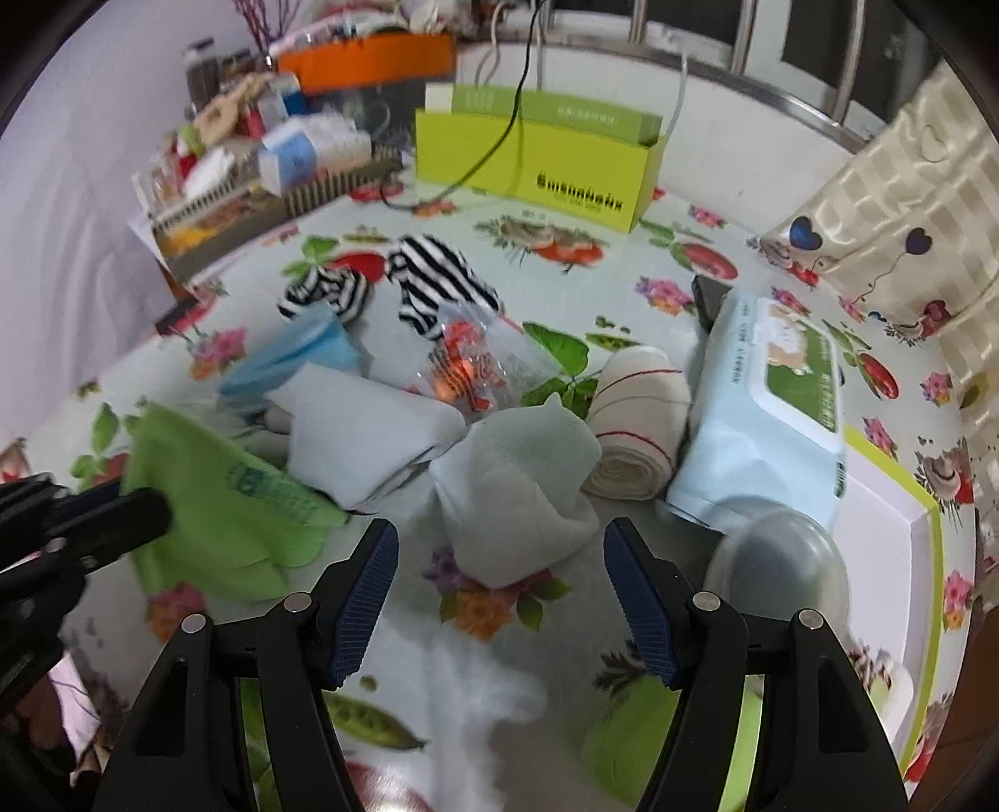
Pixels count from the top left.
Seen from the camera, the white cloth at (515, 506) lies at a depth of 0.137 meters.
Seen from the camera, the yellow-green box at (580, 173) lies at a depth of 0.312 meters.
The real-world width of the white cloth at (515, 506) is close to 0.058 meters.
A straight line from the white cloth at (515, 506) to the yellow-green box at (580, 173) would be 0.336 meters long.
